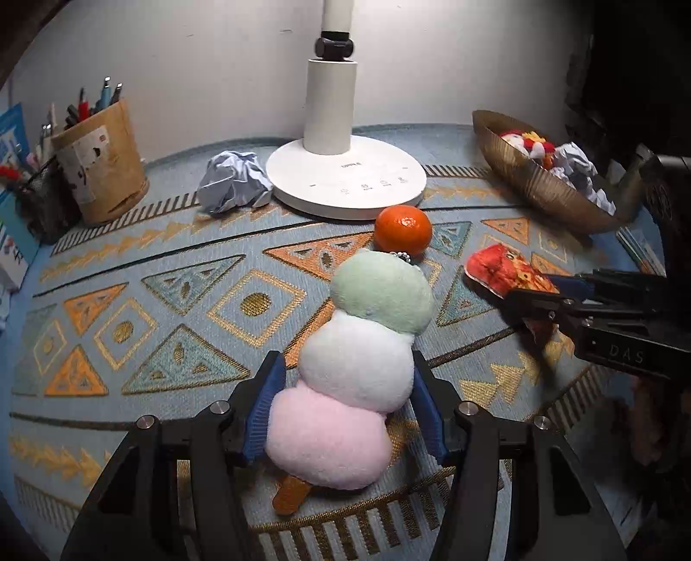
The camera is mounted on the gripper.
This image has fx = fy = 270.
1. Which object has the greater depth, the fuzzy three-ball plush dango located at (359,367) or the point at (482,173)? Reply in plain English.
It would be the point at (482,173).
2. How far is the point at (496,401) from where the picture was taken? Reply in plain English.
I'd estimate 127 mm.
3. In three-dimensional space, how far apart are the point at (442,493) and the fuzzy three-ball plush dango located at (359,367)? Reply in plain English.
The distance is about 85 mm.
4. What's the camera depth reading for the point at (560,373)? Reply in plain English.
About 136 mm from the camera.
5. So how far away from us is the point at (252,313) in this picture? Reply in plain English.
Maybe 152 mm.
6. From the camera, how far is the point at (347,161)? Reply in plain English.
240 mm or so.
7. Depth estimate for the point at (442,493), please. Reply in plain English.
The depth is 96 mm.
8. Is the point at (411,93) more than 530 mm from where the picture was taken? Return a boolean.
false
